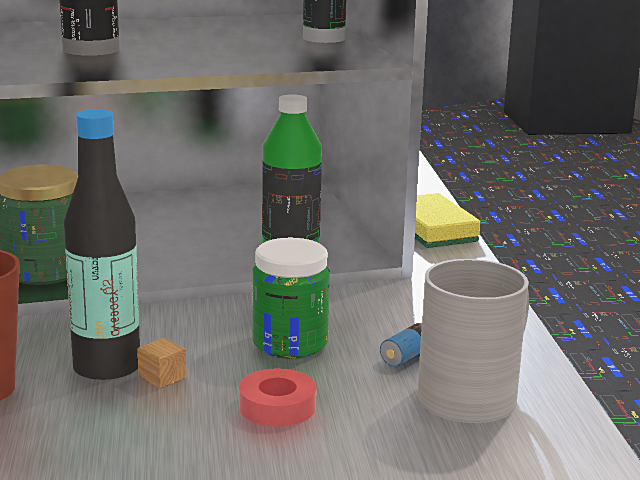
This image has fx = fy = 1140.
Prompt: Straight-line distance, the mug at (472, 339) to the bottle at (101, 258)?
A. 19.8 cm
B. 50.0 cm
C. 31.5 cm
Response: C.

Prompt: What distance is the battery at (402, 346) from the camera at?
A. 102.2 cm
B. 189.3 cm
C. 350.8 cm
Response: A.

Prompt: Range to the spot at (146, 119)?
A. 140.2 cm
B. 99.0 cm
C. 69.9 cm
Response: A.

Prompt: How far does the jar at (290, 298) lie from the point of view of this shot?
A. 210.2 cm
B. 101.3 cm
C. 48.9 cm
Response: B.

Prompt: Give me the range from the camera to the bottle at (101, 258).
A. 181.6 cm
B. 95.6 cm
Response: B.

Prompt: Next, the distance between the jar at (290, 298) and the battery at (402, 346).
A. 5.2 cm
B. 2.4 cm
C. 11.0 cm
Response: C.

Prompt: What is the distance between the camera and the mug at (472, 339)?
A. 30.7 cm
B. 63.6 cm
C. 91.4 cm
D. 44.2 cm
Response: C.

